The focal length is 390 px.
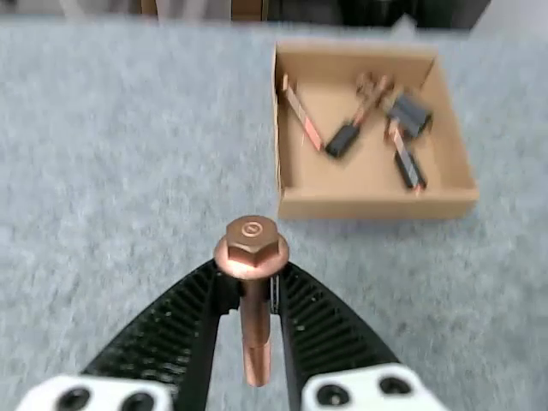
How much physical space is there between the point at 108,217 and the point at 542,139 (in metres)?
0.400

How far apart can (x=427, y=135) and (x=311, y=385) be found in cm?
34.6

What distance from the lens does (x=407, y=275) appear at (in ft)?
0.992

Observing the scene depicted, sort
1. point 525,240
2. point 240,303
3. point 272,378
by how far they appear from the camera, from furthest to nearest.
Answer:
point 525,240 → point 272,378 → point 240,303

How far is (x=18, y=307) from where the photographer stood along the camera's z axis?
290mm

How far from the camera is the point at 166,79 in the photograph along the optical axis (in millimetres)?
405

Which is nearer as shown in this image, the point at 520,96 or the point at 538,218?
the point at 538,218

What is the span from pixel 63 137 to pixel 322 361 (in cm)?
36.2

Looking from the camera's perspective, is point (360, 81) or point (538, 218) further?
point (360, 81)

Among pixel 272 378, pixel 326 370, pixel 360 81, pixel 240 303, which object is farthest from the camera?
pixel 360 81

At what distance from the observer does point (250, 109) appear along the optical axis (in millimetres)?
384

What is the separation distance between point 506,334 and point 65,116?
1.384 feet

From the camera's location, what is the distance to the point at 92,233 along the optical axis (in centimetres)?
32.0

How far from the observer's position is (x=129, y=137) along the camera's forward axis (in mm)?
368

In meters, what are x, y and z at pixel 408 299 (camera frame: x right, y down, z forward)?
(0.108, 0.074, 0.293)

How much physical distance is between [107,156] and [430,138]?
302 millimetres

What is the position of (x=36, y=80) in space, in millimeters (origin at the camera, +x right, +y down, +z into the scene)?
(-236, -125, 406)

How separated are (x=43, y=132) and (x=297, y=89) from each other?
0.814 feet

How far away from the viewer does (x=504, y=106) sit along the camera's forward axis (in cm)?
38.5

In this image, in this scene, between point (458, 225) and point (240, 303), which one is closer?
point (240, 303)

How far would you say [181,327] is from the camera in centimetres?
9.3

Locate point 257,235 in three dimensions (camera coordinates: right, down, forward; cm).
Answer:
(-0.2, 1.0, 11.2)

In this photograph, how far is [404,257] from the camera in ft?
1.016
